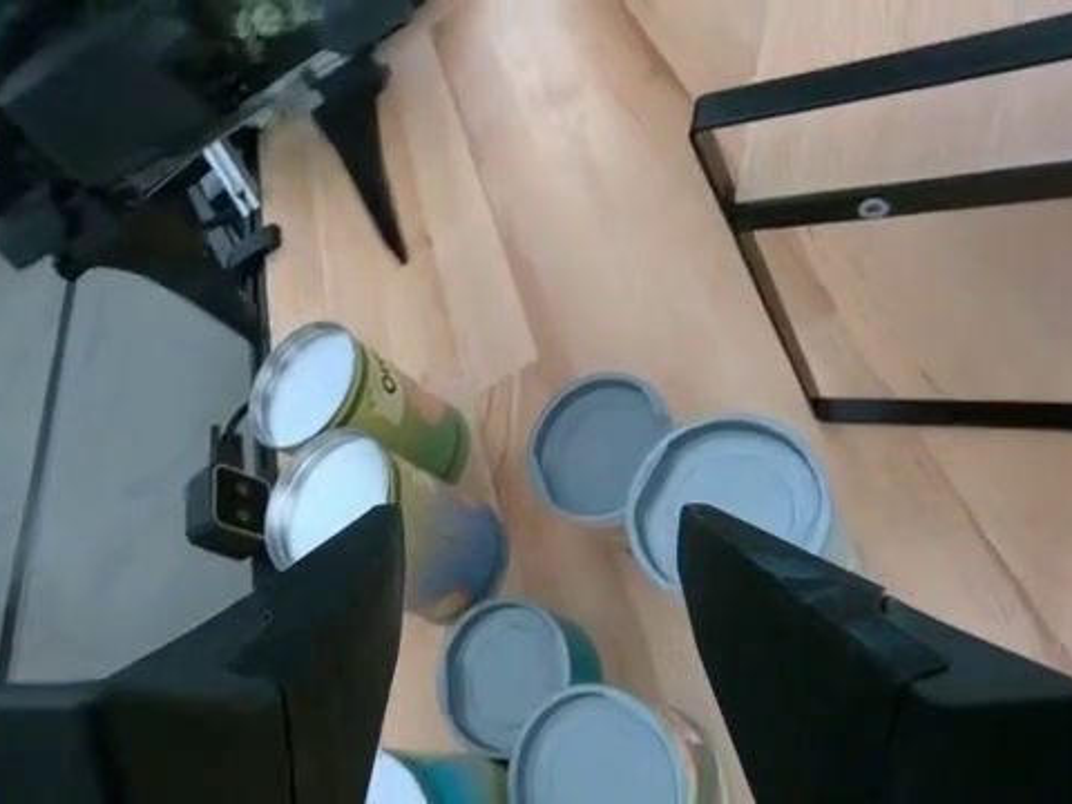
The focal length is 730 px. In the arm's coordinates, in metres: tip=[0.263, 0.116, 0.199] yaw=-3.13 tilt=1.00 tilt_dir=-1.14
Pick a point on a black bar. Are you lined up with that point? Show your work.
Black bar: pixel (874, 74)
Where the gripper would land, going straight down: (823, 703)
Error right in the image ≈ 0.064 m
Error up in the image ≈ 0.098 m
Image right, in the arm's axes = (cos(yaw), sin(yaw)) = (cos(-3.13), sin(-3.13)) = (-1.000, -0.012)
Image up, in the arm's axes = (-sin(yaw), cos(yaw)) = (0.012, -1.000)
Move = error right × image right + error up × image up = 0.064 × (-1.000, -0.012) + 0.098 × (0.012, -1.000) = (-0.063, -0.099) m
Goal = tip + move = (0.263, 0.116) + (-0.063, -0.099) = (0.200, 0.017) m
Length of the move = √((-0.063)² + (-0.099)²) = 0.117 m
Lined up (within 0.02 m)? 0.117 ≥ 0.02, so no
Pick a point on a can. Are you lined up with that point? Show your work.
Can: pixel (327, 387)
Where the gripper would land, going straight down: (823, 703)
Error right in the image ≈ -0.167 m
Error up in the image ≈ 0.135 m
Image right, in the arm's axes = (cos(yaw), sin(yaw)) = (cos(-3.13), sin(-3.13)) = (-1.000, -0.012)
Image up, in the arm's axes = (-sin(yaw), cos(yaw)) = (0.012, -1.000)
Move = error right × image right + error up × image up = -0.167 × (-1.000, -0.012) + 0.135 × (0.012, -1.000) = (0.169, -0.133) m
Goal = tip + move = (0.263, 0.116) + (0.169, -0.133) = (0.432, -0.017) m
Length of the move = √(0.169² + (-0.133)²) = 0.215 m
Lined up (within 0.02 m)? 0.215 ≥ 0.02, so no
